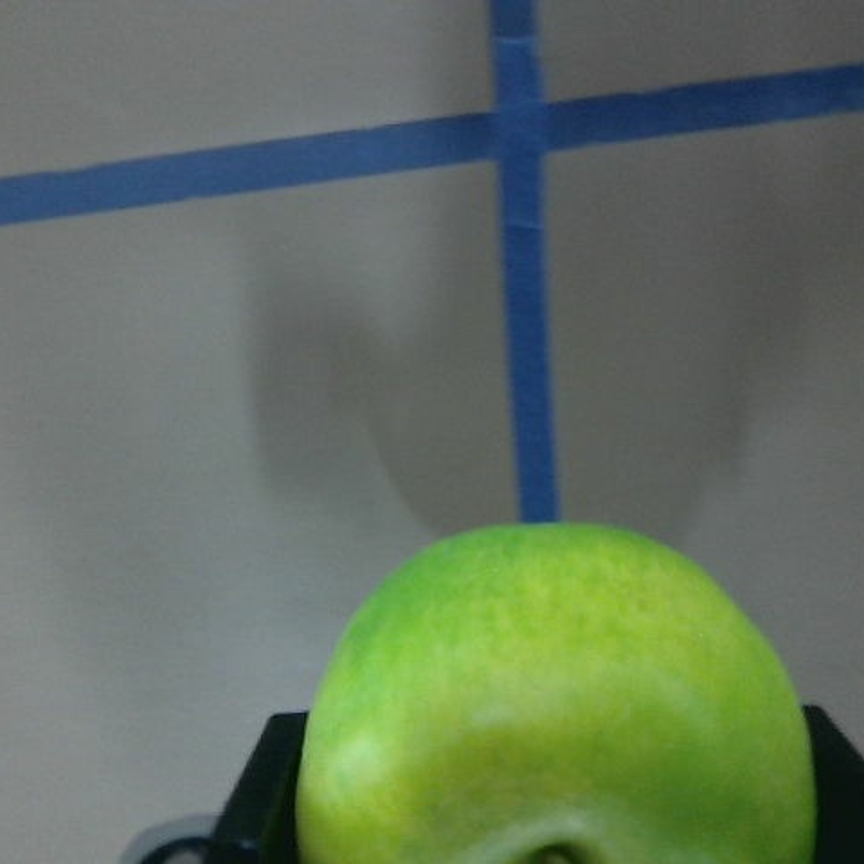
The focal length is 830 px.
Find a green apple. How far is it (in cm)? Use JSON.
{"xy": [546, 693], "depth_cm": 12.1}
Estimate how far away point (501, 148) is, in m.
0.189
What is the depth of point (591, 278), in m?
0.201
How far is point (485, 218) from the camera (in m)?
0.194
